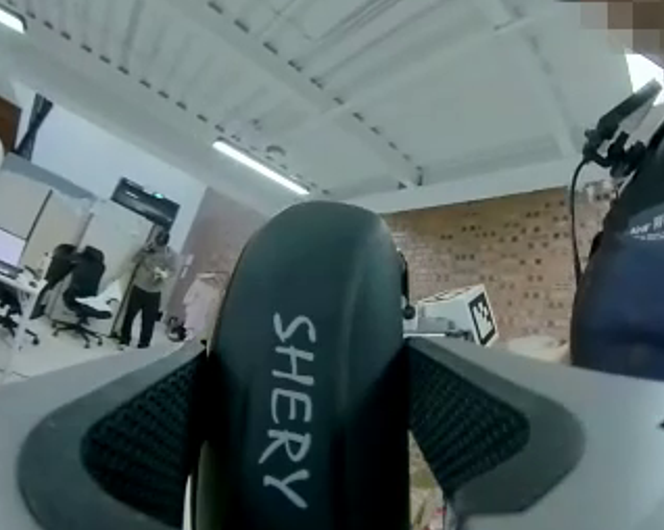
Looking at the spot at pixel (347, 26) and the spot at pixel (122, 324), what sits nearer the lens is the spot at pixel (347, 26).
Out of the spot at pixel (512, 165) and the spot at pixel (97, 249), the one further from the camera is the spot at pixel (97, 249).
Looking through the camera, the spot at pixel (291, 170) is about 3.90 metres away.
The distance between the camera and the spot at pixel (447, 128) comes out to 2.44 metres.
